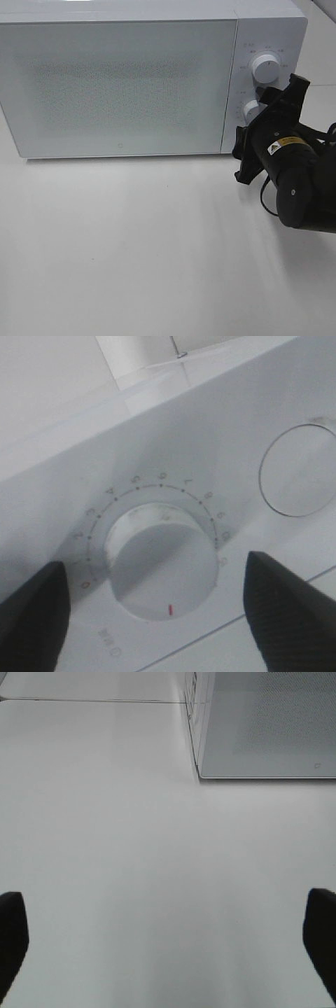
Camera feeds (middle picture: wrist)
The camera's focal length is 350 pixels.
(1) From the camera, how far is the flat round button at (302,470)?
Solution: The flat round button at (302,470) sits about 13.4 cm away.
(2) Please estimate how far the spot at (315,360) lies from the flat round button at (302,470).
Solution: About 3.8 cm.
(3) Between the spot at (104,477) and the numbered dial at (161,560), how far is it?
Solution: Best guess: 3.3 cm.
